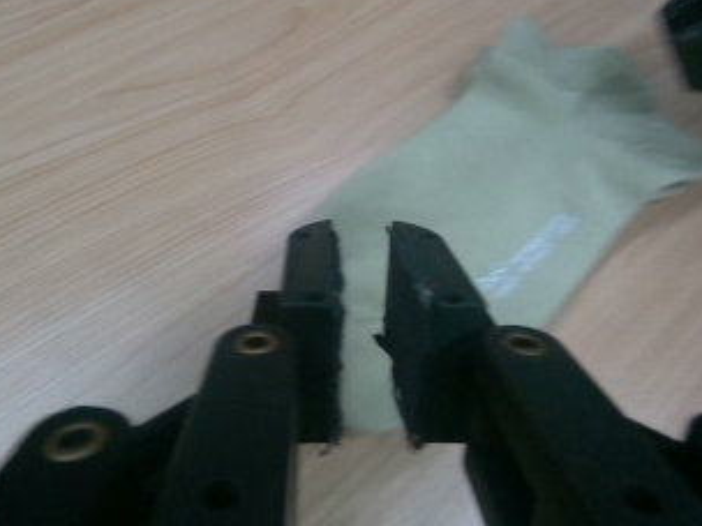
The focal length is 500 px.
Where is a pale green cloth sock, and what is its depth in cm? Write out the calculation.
Position in the image: (527, 176)
Edges: (402, 149), (553, 315)
Size in pixels = sqrt((553 - 402)**2 + (315 - 149)**2) = 224 px
Actual size ~ 7.9 cm
Depth = focal length * actual size / size in pixels = 500 * 7.9 / 224 = 17.6 cm
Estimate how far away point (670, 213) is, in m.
0.19
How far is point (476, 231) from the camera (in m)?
0.18
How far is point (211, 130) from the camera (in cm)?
19.4
